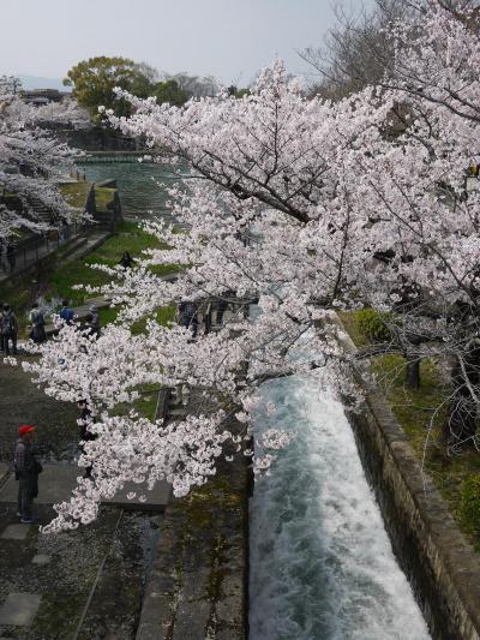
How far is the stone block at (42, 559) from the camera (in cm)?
822.7
